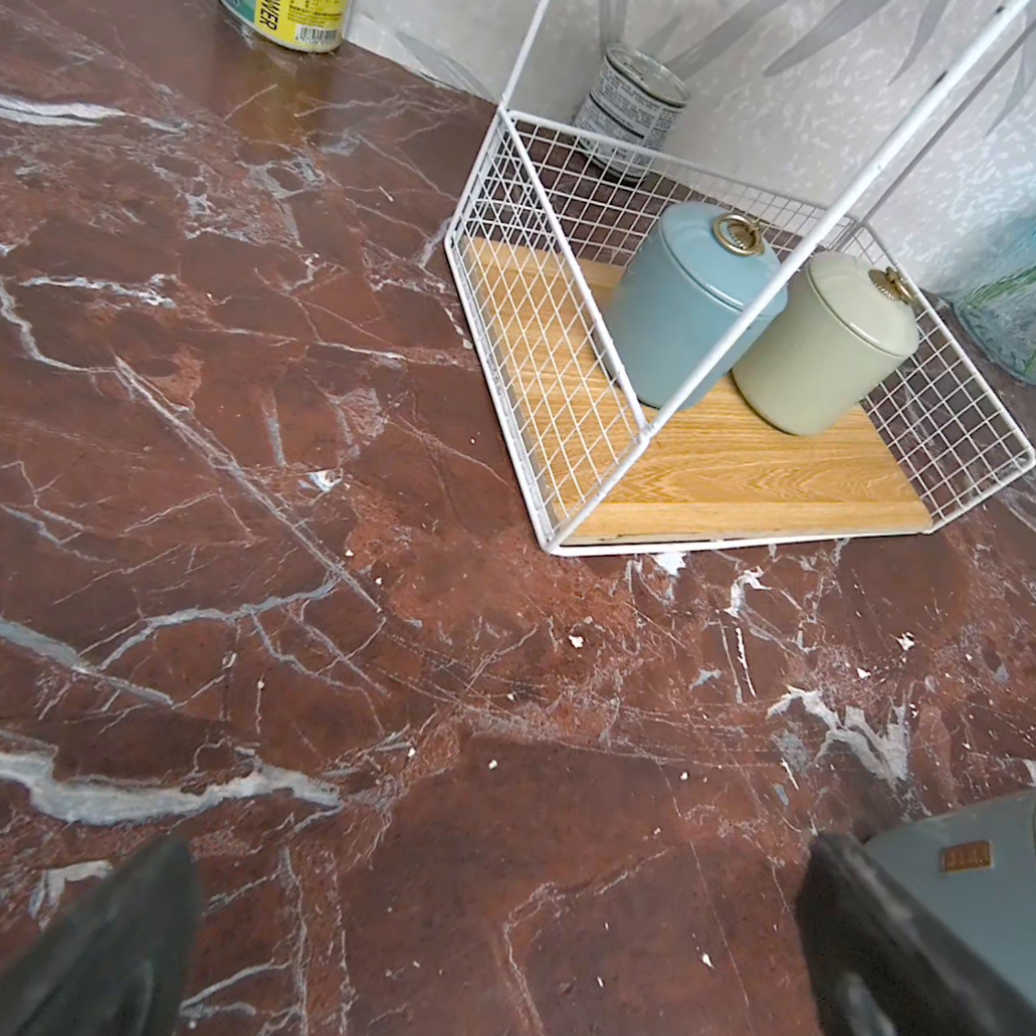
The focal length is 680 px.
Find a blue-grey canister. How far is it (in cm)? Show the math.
Location: (699, 272)
Opposite edges: (634, 257), (724, 332)
Size in the image = sqrt((724 - 634)^2 + (332 - 257)^2) = 117 px
True size: about 5.7 cm
Depth = focal length * true size / size in the image = 680 * 5.7 / 117 = 33.1 cm
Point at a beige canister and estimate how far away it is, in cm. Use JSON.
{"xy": [840, 340], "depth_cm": 36.1}
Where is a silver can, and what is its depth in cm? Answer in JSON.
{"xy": [633, 105], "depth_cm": 50.4}
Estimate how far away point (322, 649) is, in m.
0.241
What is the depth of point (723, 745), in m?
0.292
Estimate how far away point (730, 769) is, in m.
0.286
